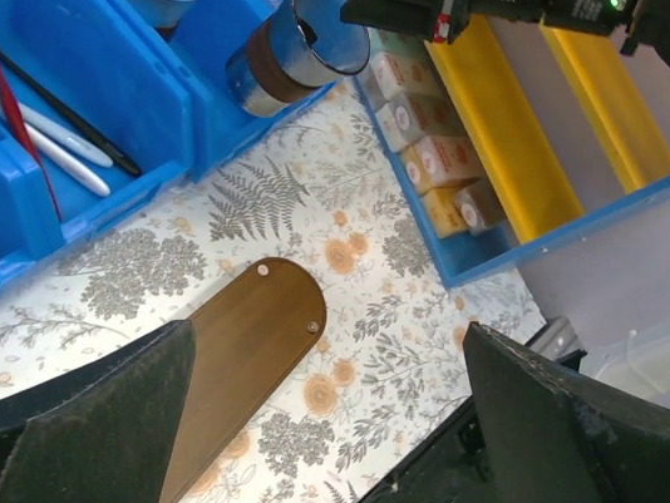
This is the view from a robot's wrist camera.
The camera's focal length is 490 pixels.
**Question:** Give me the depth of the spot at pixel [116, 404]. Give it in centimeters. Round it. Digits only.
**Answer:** 9

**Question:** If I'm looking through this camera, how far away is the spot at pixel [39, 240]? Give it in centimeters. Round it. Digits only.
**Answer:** 33

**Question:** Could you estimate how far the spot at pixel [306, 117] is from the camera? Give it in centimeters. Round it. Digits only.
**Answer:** 67

